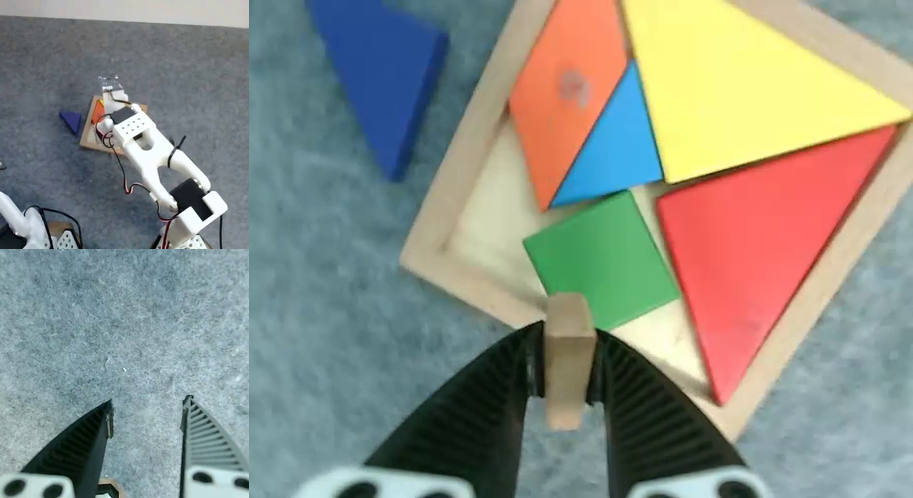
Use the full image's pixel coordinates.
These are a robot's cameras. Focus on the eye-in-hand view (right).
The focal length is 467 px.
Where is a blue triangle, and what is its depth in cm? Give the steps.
Pixel: (379, 73)
Edge pixels: (345, 93), (448, 48)
Size in pixels = sqrt((448 - 345)**2 + (93 - 48)**2) = 112 px
Physical size ~ 3.3 cm
Distance from the camera = focal length * physical size / size in pixels = 467 * 3.3 / 112 = 13.8 cm
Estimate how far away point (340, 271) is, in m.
0.161
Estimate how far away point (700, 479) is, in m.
0.075
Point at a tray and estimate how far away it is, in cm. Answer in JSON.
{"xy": [459, 172], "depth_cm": 14.2}
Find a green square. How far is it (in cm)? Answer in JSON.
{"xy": [600, 258], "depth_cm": 14.1}
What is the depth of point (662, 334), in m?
0.152
